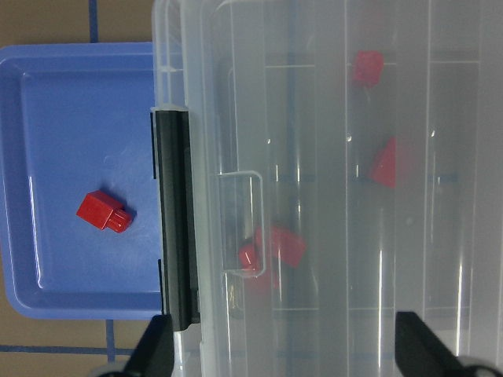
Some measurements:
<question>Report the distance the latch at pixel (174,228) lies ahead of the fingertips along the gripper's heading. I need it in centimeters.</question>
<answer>approx. 4.7 cm</answer>
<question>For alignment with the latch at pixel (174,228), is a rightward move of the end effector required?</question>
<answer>no</answer>
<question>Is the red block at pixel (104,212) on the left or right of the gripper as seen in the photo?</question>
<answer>left</answer>
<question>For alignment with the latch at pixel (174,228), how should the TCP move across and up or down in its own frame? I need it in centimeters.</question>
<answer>left: 5.7 cm; up: 3.1 cm</answer>
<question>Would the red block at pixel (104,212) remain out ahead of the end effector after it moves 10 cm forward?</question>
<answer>yes</answer>
